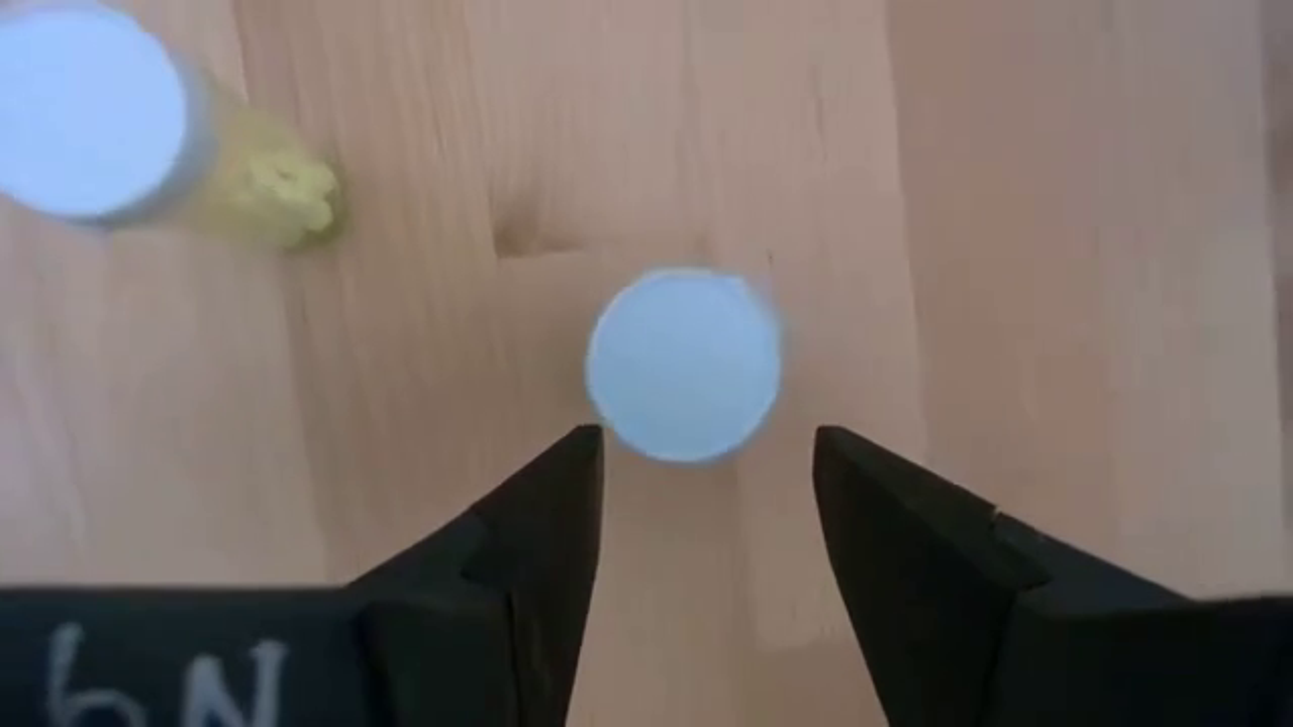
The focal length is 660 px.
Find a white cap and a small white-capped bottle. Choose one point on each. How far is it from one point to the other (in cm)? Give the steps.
White cap: at (683, 346), depth ≈ 8.3 cm
Small white-capped bottle: at (136, 148), depth ≈ 7.4 cm
Difference across the image ≈ 6.7 cm
Depth difference = 8.3 - 7.4 = 0.9 cm
Total distance = sqrt(difference across the image^2 + depth difference^2) = sqrt(6.7^2 + 0.9^2) = 6.8 cm
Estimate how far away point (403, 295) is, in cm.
13.6
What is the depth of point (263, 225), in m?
0.120
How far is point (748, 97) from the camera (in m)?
0.142
